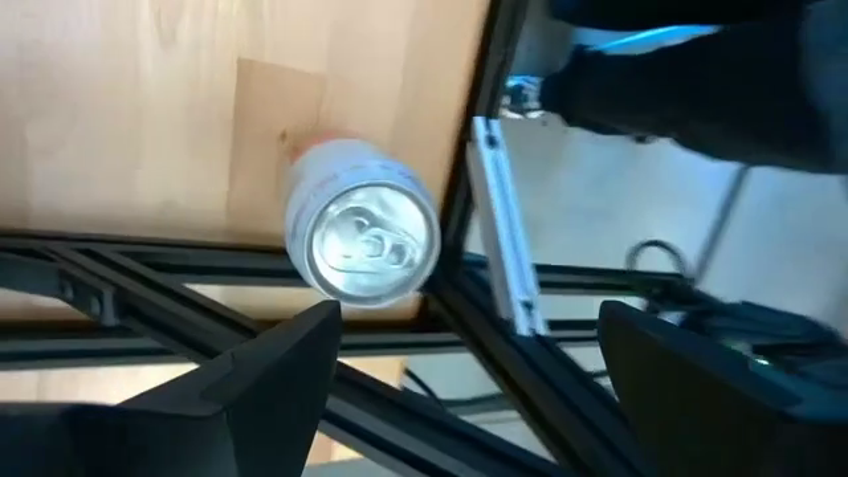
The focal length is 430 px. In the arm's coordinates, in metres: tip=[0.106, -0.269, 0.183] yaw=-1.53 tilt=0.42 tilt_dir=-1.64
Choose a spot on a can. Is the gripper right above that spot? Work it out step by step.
Can: pixel (363, 239)
Spot straight below the gripper: (361, 210)
Gap right in the picture: about -0.001 m
Gap up in the picture: about -0.013 m
Picture right, in the arm's axes = (cos(yaw), sin(yaw)) = (cos(-1.53), sin(-1.53)) = (0.041, -0.999)
Picture up, in the arm's axes = (-sin(yaw), cos(yaw)) = (0.999, 0.041)
Move = gap right * picture right + gap up * picture up = -0.001 * (0.041, -0.999) + (-0.013) * (0.999, 0.041) = (-0.013, 0.000) m
Target = tip + move = (0.106, -0.269) + (-0.013, 0.000) = (0.093, -0.269) m
Length of the move = sqrt((-0.013)^2 + 0.000^2) = 0.013 m
Lined up (within 0.02 m)? 0.013 < 0.02, so yes
